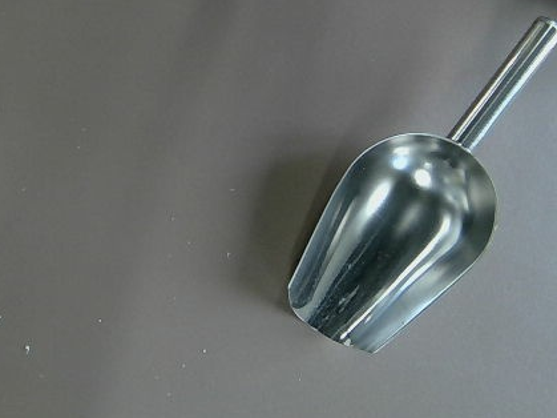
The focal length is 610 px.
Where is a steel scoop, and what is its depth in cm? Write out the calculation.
Location: (391, 244)
Endpoints: (389, 137), (494, 226)
Span in the image = sqrt((494 - 389)^2 + (226 - 137)^2) = 138 px
Real span ≈ 8.2 cm
Distance from the camera = focal length * real span / span in the image = 610 * 8.2 / 138 = 36.2 cm
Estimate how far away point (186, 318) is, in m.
0.399
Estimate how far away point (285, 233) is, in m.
0.406
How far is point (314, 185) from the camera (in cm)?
40.9
